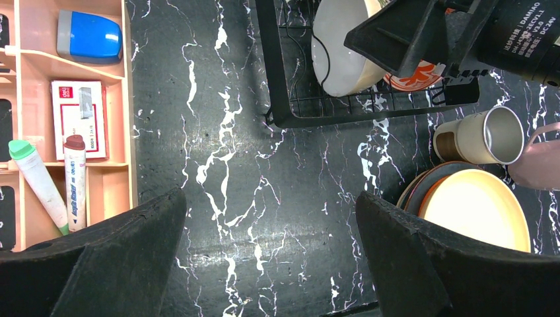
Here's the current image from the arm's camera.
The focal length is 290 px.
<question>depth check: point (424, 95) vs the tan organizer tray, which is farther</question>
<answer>point (424, 95)</answer>
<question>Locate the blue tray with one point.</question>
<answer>can't see any blue tray</answer>
